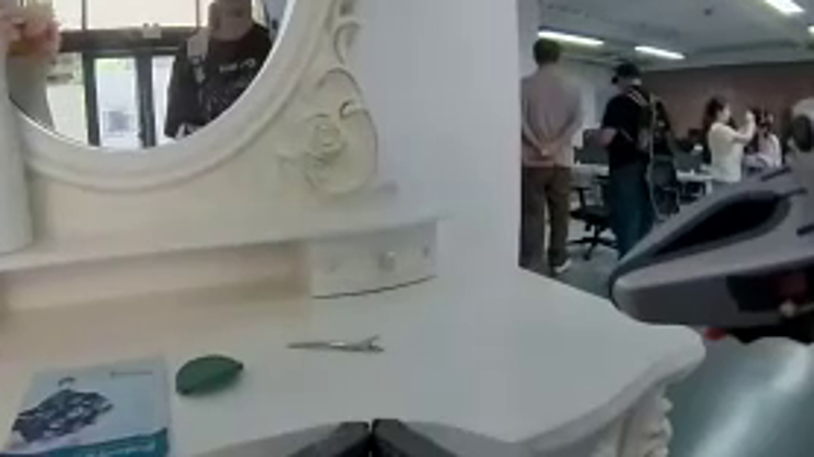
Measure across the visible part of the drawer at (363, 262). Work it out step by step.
Actual size ~ 17.0 cm
Edges: (305, 272), (435, 251)
Size in the image = sqrt((435 - 305)**2 + (272 - 251)**2) = 132 px
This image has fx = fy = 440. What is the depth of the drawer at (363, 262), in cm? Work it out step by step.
Depth = focal length * actual size / size in the image = 440 * 17.0 / 132 = 56.7 cm
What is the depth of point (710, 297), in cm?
15.8
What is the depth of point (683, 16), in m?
4.39
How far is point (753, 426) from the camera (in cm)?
118.7
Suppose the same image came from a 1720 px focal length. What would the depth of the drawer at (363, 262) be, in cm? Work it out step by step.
Depth = focal length * actual size / size in the image = 1720 * 17.0 / 132 = 221.5 cm
